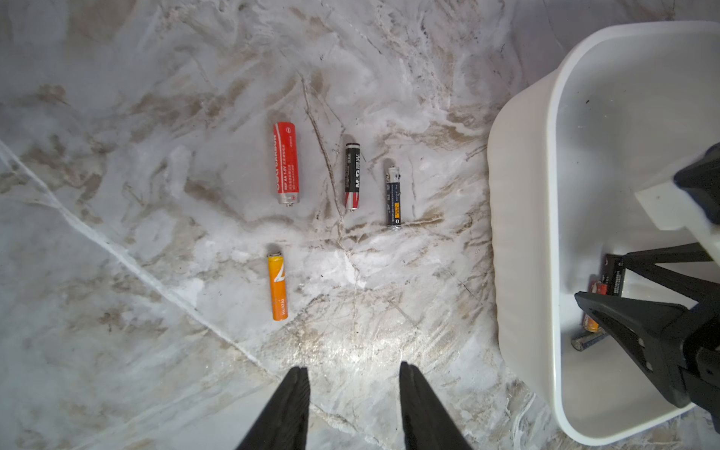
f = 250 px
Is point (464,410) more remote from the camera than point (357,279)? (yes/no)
yes
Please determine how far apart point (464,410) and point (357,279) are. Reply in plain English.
approx 15.4 cm
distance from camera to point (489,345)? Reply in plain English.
I'd say 22.3 cm.
